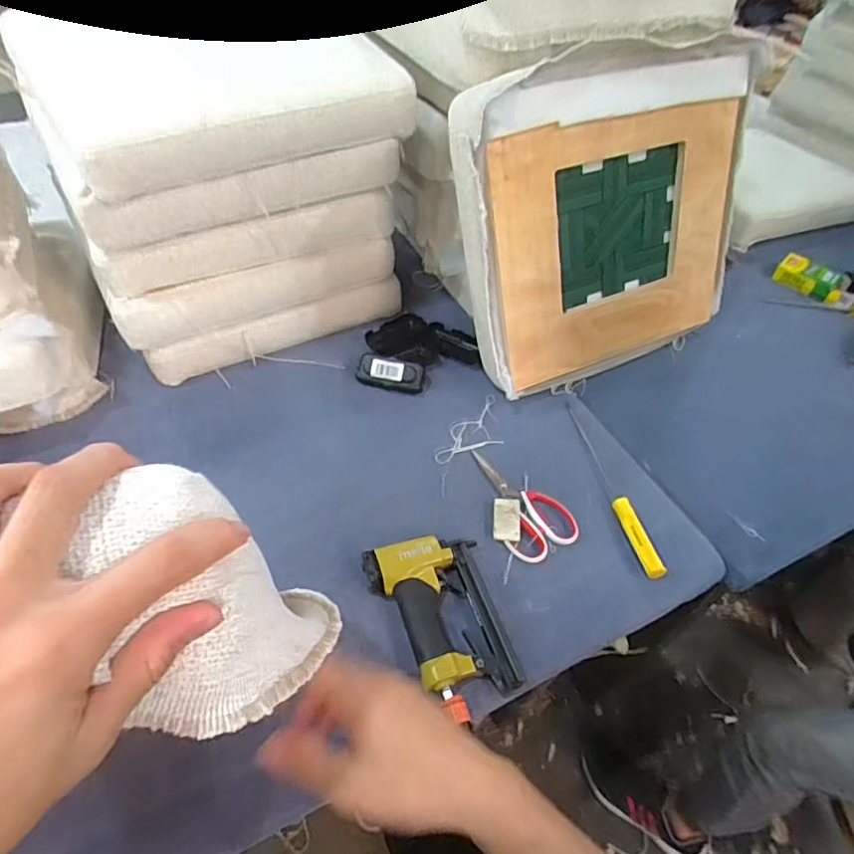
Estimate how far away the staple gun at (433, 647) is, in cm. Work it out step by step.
Endpoints: (403, 540), (471, 724)
True span ≈ 22.6 cm
Apparent span = sqrt((471 - 403)^2 + (724 - 540)^2) = 196 px
Focal length ≈ 560 px
Depth = focal length * true span / apparent span = 560 * 22.6 / 196 = 64.6 cm
